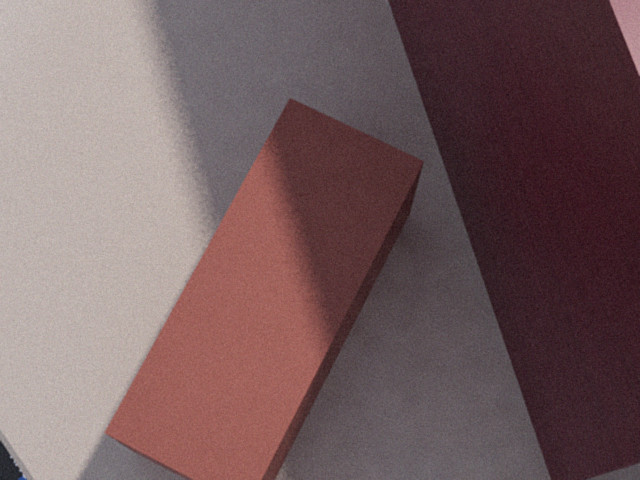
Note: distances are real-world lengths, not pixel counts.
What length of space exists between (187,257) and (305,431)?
0.066m

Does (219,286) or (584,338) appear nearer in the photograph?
(584,338)

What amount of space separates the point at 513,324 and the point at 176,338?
99 mm

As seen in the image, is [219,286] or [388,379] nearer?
[219,286]

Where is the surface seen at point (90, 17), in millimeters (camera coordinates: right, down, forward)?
(-76, -74, 383)

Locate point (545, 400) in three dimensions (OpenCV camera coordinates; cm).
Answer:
(6.3, 4.5, 32.2)

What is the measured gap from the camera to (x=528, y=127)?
26.5cm

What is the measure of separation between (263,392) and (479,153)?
3.49 inches

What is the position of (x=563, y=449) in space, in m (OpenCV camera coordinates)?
(0.067, 0.058, 0.317)

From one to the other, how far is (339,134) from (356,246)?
3.3 centimetres

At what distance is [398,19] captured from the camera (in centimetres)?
37.7

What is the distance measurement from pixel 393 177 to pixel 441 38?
0.142 feet

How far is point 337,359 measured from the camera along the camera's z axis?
1.154ft

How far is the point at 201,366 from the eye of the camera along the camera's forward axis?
30.2 cm

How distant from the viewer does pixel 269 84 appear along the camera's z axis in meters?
0.377

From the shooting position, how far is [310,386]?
305mm

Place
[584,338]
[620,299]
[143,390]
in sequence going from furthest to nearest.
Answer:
[143,390] > [584,338] > [620,299]

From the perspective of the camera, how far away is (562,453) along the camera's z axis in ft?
1.047

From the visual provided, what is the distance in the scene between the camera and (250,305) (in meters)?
0.306

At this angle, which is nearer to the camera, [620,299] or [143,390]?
[620,299]

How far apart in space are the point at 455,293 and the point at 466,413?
3.7 cm

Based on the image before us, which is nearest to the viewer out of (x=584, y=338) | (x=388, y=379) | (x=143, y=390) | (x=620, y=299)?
(x=620, y=299)

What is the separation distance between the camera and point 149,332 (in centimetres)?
35.4
